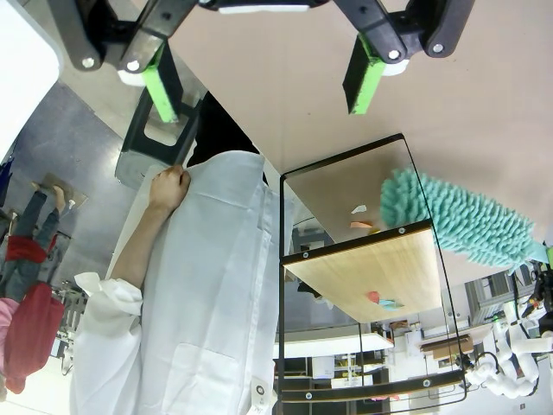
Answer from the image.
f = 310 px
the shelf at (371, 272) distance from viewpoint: 0.45 m
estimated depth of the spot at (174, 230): 0.58 m
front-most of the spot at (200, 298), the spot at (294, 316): The spot at (200, 298)
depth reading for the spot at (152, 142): 1.23 m
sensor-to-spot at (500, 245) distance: 0.40 m
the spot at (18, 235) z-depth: 1.60 m
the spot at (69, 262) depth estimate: 3.17 m
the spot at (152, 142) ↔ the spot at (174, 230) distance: 0.78 m
